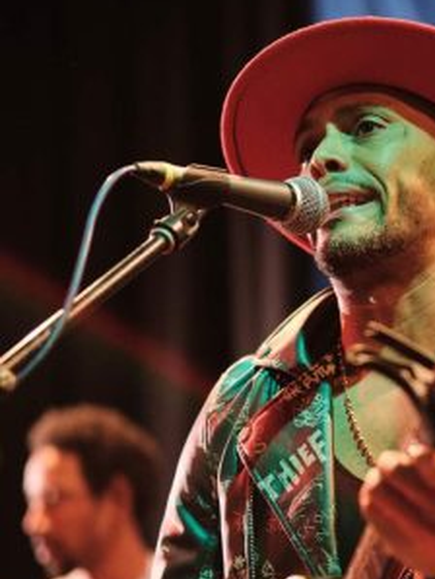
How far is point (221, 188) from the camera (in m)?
2.10
